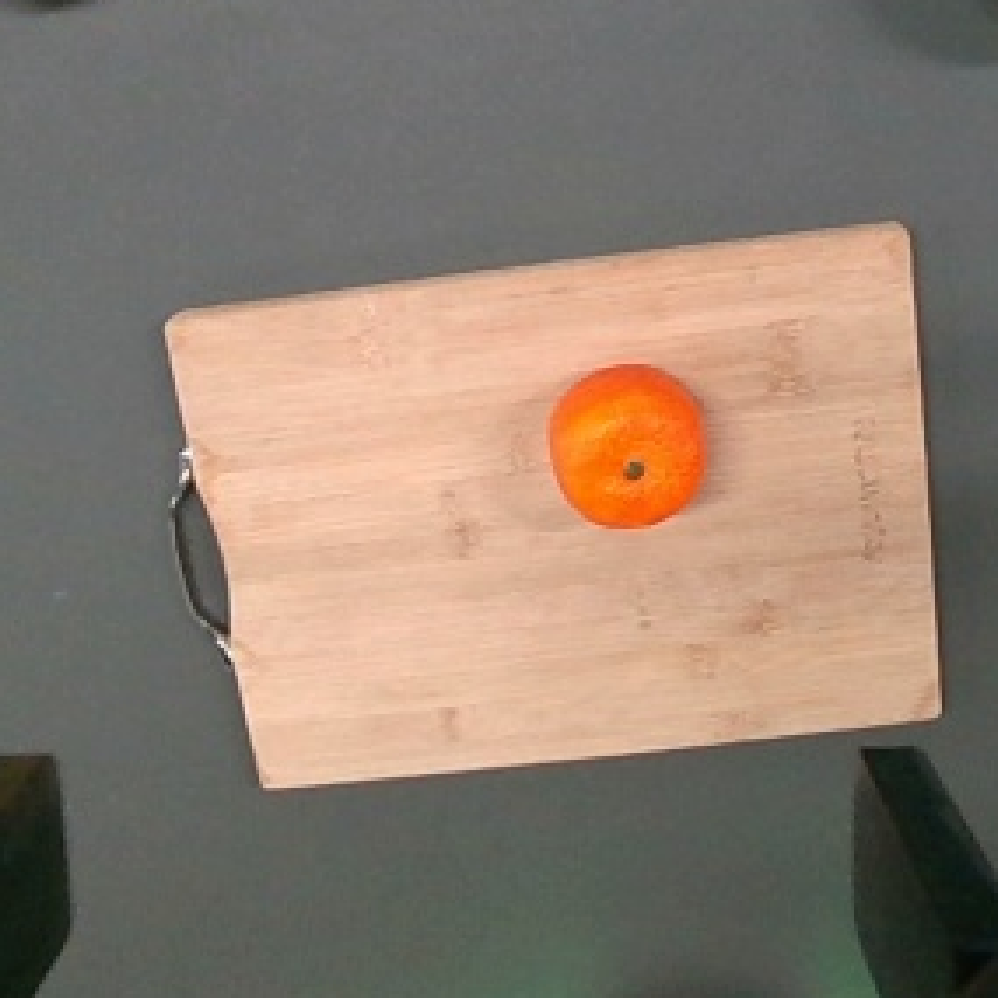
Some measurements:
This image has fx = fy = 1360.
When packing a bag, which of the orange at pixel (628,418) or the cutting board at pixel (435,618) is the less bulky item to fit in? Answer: the orange
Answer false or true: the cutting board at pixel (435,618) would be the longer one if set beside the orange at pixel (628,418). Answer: true
